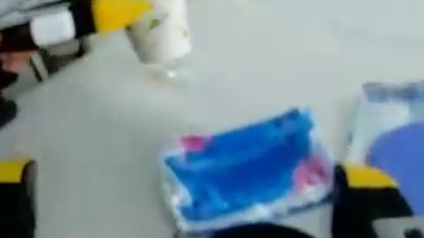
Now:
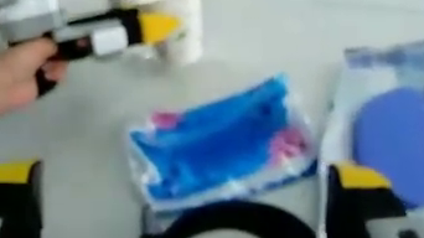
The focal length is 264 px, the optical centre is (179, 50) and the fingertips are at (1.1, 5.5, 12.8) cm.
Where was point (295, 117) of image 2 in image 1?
[318, 148]
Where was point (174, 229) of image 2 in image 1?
out of view
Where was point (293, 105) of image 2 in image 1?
[317, 138]
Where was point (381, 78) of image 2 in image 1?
[395, 113]
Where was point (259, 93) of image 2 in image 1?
[286, 124]
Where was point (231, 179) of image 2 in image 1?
[257, 203]
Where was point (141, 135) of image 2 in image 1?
[174, 160]
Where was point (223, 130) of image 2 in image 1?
[251, 157]
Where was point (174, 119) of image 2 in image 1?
[202, 143]
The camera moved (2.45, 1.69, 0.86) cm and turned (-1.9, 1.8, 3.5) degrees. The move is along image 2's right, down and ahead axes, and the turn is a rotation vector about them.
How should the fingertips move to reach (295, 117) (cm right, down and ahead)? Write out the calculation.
Same point in image 1: (318, 148)
Lens distortion: too large to triangulate
Depth ≈ 18.8 cm
Right of the camera ≈ 9.1 cm
Down from the camera ≈ 5.3 cm
From the fingertips = (right, down, depth) - fingertips = (9.1, 5.3, 18.8) - (1.1, 5.5, 12.8) = (8.0, -0.2, 6.0) cm
Would closing now pinch that exact spot? no
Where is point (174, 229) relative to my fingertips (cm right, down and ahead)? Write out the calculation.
Same point in image 1: out of view, so can't triangulate
Depth ≈ 14.2 cm
Right of the camera ≈ -0.3 cm
Down from the camera ≈ 11.7 cm
From the fingertips = (right, down, depth) - fingertips = (-0.3, 11.7, 14.2) - (1.1, 5.5, 12.8) = (-1.4, 6.2, 1.4) cm
Would closing now pinch that exact spot? no
